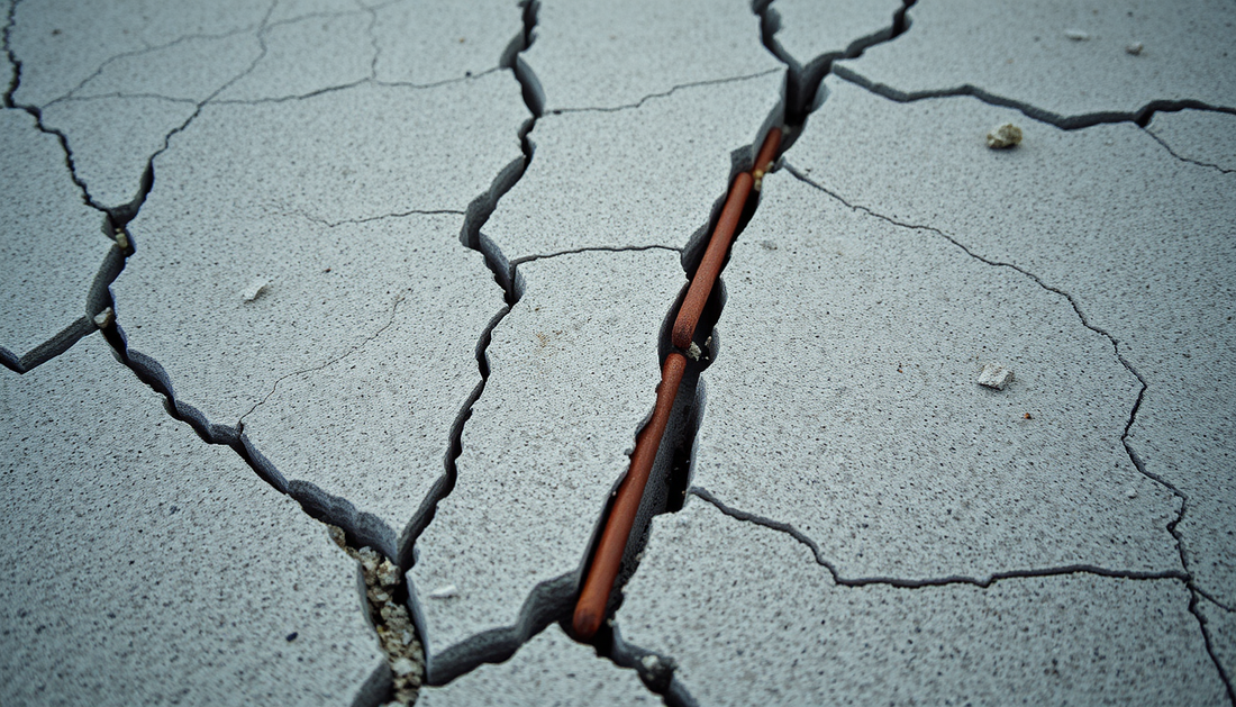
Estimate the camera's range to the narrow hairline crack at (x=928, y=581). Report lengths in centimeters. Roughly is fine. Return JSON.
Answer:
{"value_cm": 55}
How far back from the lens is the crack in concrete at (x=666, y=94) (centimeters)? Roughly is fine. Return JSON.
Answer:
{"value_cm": 92}
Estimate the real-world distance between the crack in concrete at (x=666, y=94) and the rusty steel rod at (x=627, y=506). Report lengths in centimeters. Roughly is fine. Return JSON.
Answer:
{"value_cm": 53}
